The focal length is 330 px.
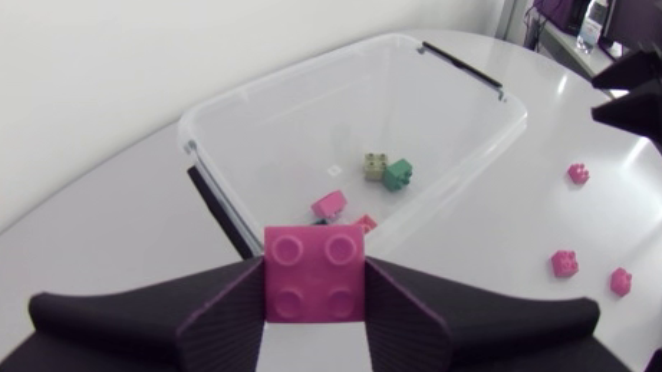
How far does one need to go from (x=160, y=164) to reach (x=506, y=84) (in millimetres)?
714

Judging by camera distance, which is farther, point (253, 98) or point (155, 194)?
point (155, 194)

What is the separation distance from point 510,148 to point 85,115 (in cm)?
69.5

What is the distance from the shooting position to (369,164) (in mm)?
428

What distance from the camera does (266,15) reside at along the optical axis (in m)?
0.523

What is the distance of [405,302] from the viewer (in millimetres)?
63

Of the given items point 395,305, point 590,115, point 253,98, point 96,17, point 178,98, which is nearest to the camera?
point 395,305

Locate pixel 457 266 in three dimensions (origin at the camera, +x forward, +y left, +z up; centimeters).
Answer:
(36.1, -15.1, -9.6)

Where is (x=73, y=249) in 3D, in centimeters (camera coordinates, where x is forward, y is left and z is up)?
(34.5, 35.7, -9.2)

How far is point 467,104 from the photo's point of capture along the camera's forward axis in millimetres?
328

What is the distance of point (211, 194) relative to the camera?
0.711 ft

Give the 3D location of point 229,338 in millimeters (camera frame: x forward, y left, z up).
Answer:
(63, 22, -33)

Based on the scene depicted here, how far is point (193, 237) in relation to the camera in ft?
1.229

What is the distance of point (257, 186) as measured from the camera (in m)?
0.349

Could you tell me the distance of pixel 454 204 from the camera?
42.0cm

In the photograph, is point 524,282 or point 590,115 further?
point 590,115

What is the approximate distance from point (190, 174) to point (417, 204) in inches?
6.60

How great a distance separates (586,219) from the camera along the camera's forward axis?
40.6 centimetres

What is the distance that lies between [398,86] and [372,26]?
17.49 inches

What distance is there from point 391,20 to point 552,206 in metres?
0.614

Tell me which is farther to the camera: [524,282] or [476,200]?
[476,200]

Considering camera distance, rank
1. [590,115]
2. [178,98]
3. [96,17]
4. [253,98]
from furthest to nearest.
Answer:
[590,115] > [178,98] > [96,17] > [253,98]

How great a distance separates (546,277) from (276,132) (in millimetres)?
381
